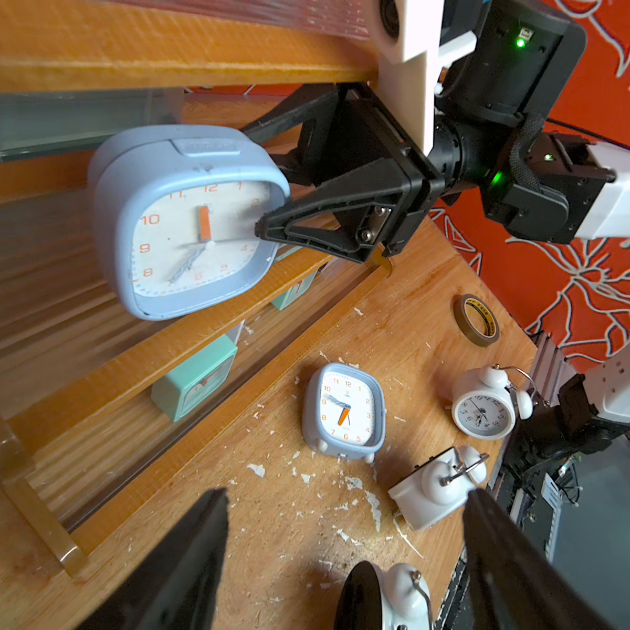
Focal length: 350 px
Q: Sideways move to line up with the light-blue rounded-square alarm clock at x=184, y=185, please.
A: left: 2.5 in
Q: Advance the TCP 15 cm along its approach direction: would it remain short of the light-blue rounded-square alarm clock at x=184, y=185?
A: no
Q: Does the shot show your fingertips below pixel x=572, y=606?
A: no
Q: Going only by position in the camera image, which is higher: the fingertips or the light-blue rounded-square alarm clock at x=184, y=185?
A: the light-blue rounded-square alarm clock at x=184, y=185
